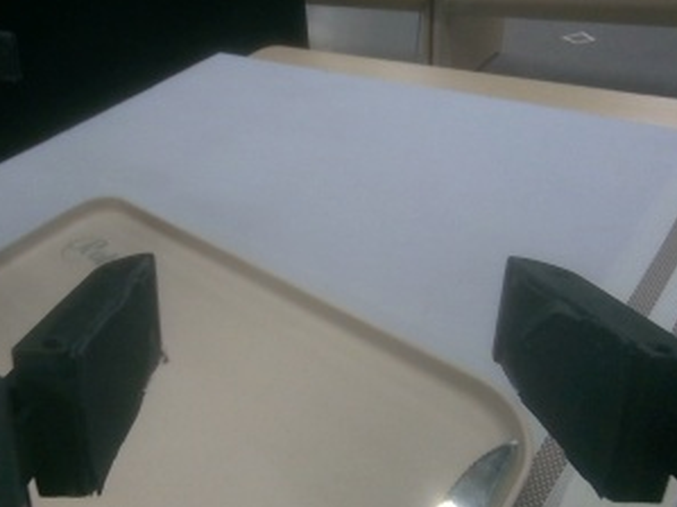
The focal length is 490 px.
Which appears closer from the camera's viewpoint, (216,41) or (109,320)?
(109,320)

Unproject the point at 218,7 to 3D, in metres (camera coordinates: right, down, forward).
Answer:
(-0.256, -0.524, 1.021)

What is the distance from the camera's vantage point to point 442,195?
381 mm

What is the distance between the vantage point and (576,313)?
0.083m

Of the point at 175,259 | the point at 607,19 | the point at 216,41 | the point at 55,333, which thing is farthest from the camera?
the point at 607,19

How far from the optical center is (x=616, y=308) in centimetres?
8.2

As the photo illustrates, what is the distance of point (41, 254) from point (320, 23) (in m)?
2.493

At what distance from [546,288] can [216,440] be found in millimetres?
197

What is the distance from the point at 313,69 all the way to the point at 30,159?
0.347 metres

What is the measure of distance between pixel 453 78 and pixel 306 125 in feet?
0.642

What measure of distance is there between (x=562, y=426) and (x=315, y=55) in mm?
680

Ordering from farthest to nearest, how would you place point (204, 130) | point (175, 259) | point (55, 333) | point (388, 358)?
point (204, 130), point (175, 259), point (388, 358), point (55, 333)

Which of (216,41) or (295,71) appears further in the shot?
(216,41)

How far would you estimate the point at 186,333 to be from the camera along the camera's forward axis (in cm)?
29.2

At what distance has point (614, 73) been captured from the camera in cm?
208.4

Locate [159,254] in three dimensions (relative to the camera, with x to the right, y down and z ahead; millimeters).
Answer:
(-132, 1, 352)

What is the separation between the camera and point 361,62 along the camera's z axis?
0.648m

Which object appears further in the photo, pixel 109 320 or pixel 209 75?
pixel 209 75

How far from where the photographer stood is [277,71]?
2.024 feet

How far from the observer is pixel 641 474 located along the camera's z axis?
2.97 inches

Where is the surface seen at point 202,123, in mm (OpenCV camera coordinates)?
(-150, -143, 528)

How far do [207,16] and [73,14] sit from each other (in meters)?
0.337

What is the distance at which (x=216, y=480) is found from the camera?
0.223 meters
